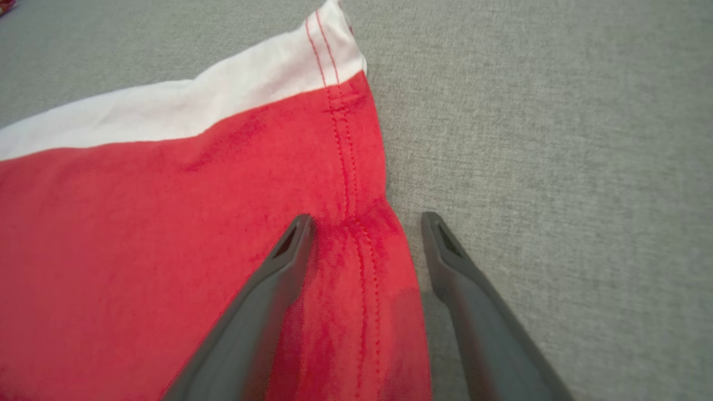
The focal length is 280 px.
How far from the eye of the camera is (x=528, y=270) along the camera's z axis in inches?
3.39

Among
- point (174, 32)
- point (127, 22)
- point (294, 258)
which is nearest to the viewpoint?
point (294, 258)

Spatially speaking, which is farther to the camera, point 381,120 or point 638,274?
point 381,120

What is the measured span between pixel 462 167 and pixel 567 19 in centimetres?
10.1

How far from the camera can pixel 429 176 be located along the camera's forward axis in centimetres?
10.3

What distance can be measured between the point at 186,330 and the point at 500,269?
0.347 feet

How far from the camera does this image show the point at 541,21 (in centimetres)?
12.9

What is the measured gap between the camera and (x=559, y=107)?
107 millimetres

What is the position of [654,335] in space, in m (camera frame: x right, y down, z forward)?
(0.086, 0.039, 0.074)

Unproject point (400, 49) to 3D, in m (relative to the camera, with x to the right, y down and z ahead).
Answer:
(0.022, -0.073, 0.133)

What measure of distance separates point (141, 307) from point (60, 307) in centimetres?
3.7

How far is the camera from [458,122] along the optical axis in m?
0.111

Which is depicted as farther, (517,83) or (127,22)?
(127,22)

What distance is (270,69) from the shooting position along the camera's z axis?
11.2cm

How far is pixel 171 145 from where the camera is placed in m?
0.123

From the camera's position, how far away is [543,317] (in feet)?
0.265

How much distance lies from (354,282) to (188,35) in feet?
0.615

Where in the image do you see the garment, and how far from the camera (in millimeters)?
(167,223), 109 millimeters
